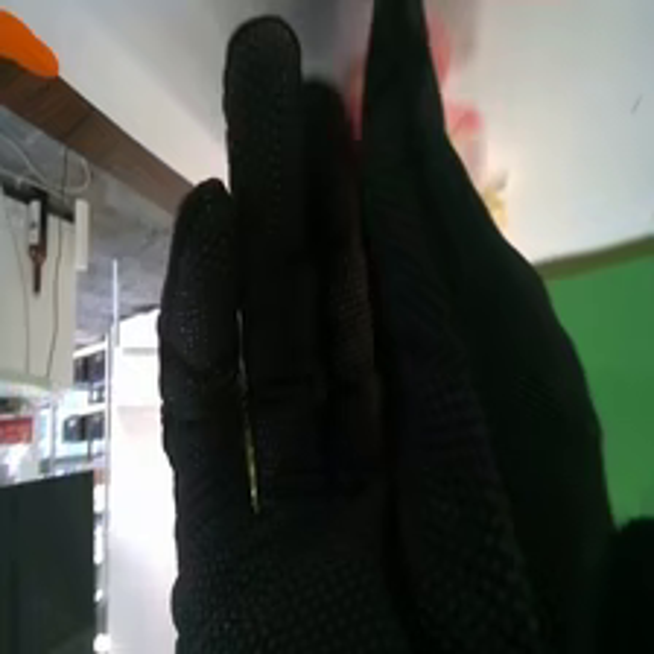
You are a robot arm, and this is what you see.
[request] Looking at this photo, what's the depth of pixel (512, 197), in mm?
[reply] ~203 mm
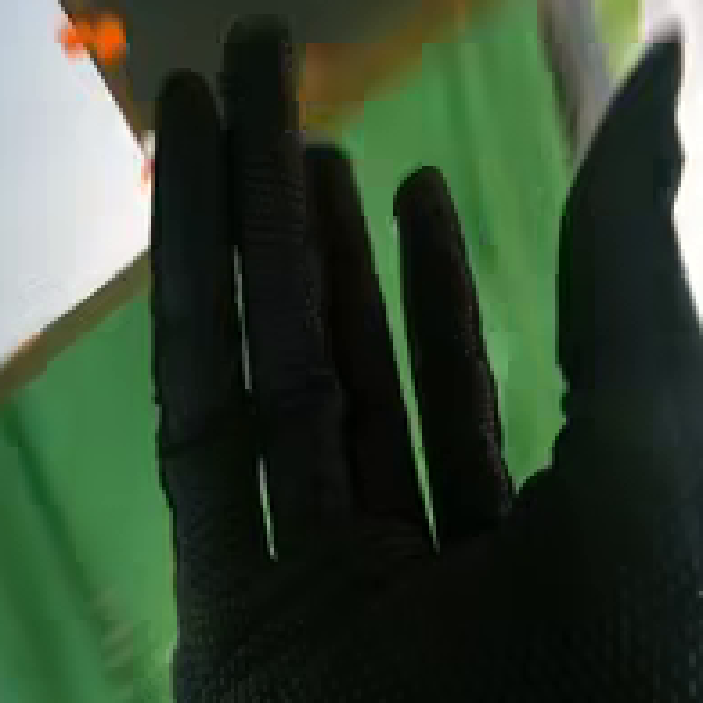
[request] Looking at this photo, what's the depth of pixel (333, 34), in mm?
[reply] ~322 mm
